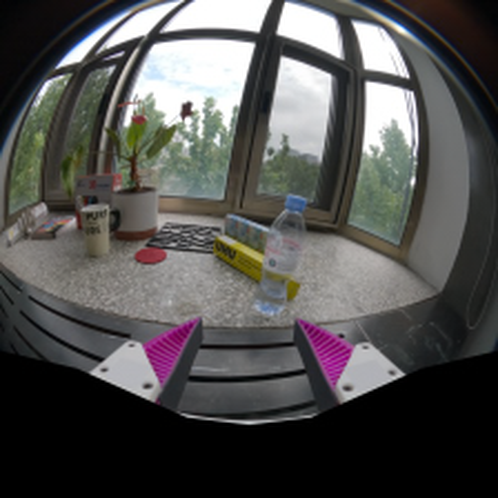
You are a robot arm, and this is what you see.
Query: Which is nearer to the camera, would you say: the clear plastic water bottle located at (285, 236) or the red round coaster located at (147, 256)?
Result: the clear plastic water bottle
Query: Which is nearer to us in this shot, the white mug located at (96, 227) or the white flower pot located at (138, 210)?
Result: the white mug
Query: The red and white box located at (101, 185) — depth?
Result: 502 mm
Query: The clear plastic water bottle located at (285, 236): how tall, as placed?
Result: 207 mm
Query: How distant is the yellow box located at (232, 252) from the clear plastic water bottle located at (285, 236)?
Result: 225 mm
